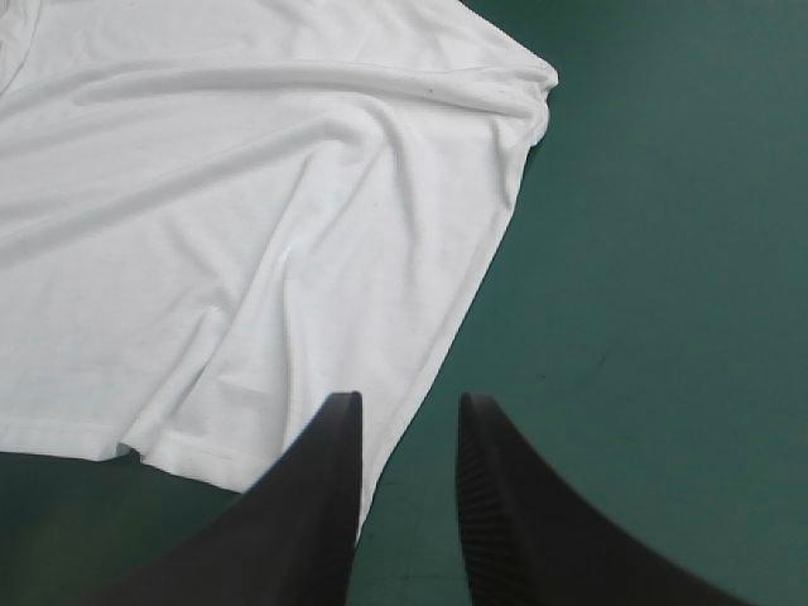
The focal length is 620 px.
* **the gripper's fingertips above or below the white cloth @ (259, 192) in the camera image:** below
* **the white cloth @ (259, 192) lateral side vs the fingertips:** left
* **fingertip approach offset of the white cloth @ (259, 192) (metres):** 0.33
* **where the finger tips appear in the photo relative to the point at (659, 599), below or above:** above
